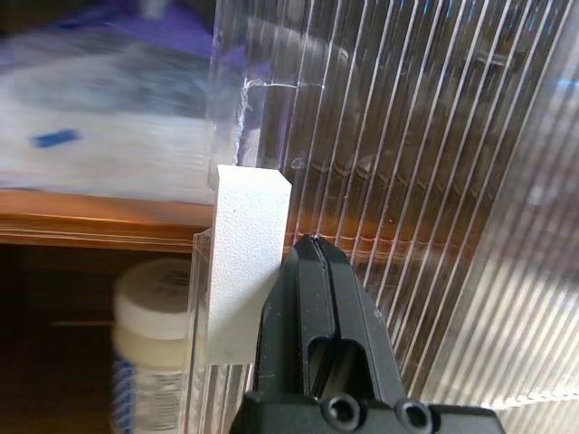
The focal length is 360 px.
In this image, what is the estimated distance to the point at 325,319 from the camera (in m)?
0.069

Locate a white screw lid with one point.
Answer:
(152,306)

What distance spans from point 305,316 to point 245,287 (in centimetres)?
3.1

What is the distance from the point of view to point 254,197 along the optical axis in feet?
0.292

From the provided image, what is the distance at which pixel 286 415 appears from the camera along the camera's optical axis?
56mm

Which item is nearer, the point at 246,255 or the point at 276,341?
the point at 276,341

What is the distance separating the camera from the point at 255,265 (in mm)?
93

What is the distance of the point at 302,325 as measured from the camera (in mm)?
67

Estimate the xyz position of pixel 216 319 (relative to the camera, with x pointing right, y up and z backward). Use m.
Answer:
(-0.021, -0.029, -0.102)

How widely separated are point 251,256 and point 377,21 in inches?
3.92

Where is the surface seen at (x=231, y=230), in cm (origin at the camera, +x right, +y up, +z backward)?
(-1.5, -0.3, -9.3)

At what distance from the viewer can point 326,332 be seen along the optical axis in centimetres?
6.7

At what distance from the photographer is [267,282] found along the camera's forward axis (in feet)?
0.308

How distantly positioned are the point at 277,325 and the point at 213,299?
1.36 inches

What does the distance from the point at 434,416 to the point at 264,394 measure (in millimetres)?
29

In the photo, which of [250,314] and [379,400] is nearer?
[379,400]

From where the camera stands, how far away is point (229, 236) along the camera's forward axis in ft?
0.308
